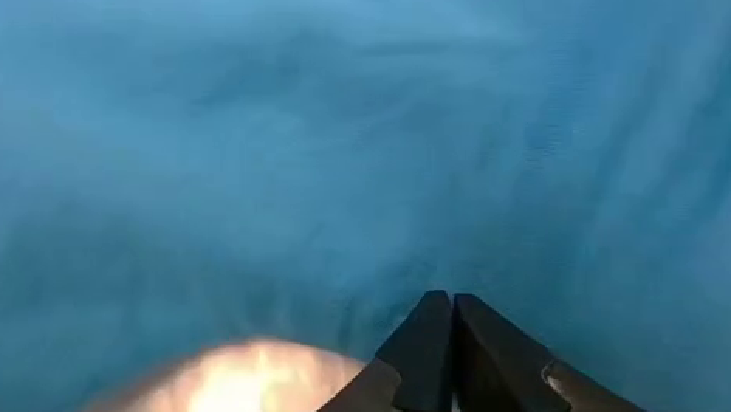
From where the picture was taken, the spot at pixel (527, 166) is about twelve centimetres away.
The range from the camera to the spot at pixel (719, 112) is thirteen centimetres.
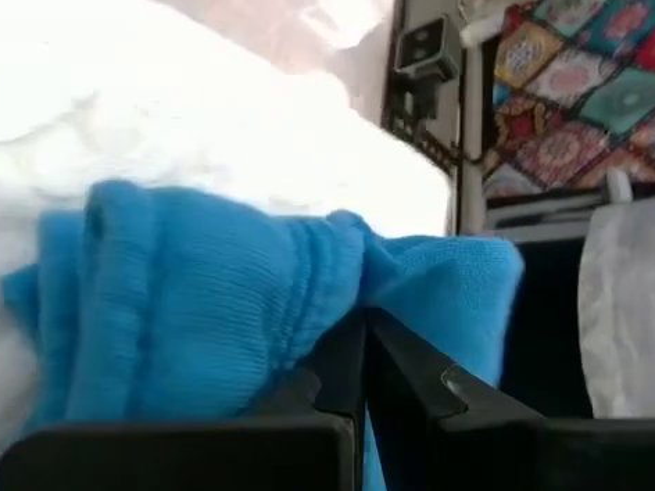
From where the picture was taken, the spot at pixel (555, 72) is about two hundred fifty-eight centimetres away.
The range from the camera to the spot at pixel (627, 136) is two hundred twenty-four centimetres.
